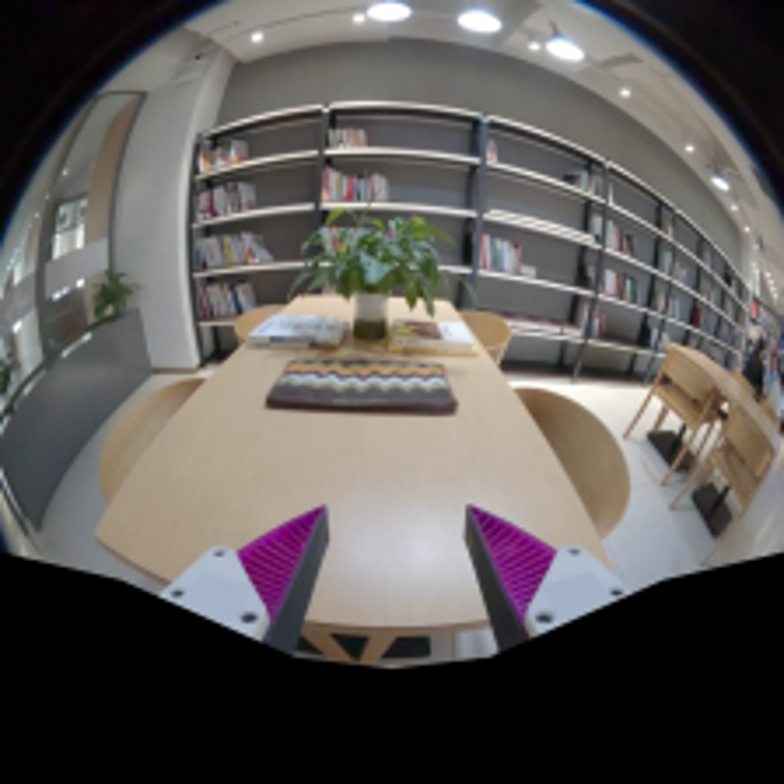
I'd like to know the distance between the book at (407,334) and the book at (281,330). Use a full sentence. The Euclidean distance from the book at (407,334) to the book at (281,330) measures 0.344 m.
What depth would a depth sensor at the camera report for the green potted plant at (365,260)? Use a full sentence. From the viewpoint of this photo, the green potted plant at (365,260) is 0.613 m away.
